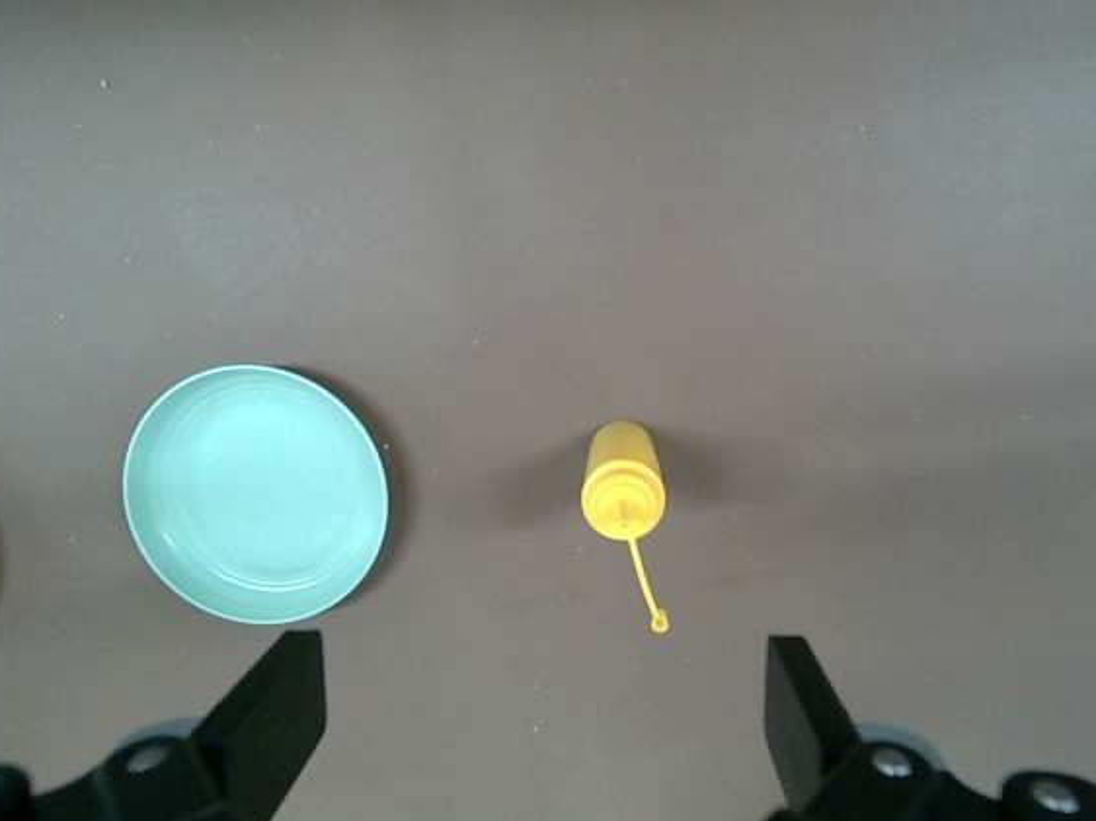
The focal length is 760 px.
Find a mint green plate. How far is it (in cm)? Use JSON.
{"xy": [256, 486], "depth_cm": 57.4}
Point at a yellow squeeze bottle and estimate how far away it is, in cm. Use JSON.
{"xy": [625, 492], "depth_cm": 42.0}
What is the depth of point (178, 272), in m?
0.560
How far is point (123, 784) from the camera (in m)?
0.100
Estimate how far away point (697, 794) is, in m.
0.608
